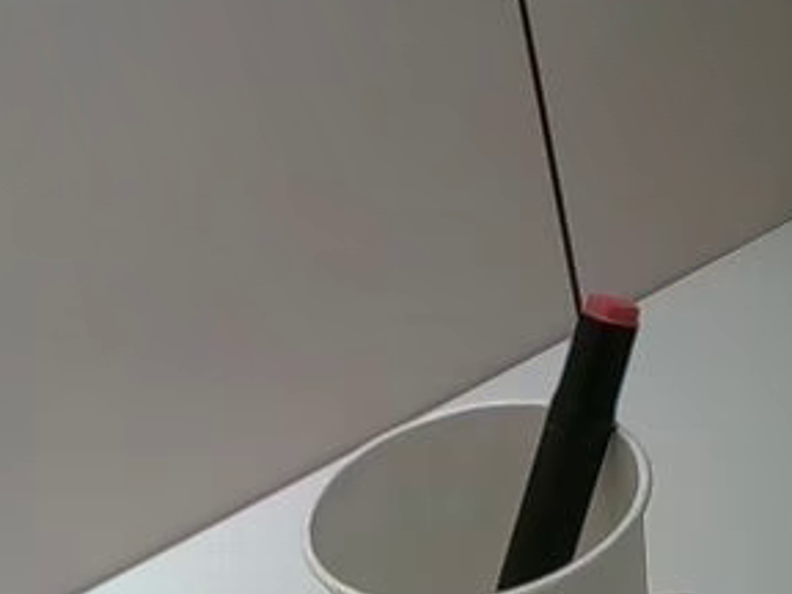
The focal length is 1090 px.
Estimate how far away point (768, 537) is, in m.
0.404
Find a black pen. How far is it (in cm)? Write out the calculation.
Pixel: (581, 413)
Edges: (540, 437), (603, 456)
Span in the image = sqrt((603 - 540)^2 + (456 - 437)^2) = 66 px
Physical span ≈ 1.7 cm
Depth = focal length * physical span / span in the image = 1090 * 1.7 / 66 = 28.1 cm
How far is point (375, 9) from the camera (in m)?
0.484
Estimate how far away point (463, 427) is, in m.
0.311
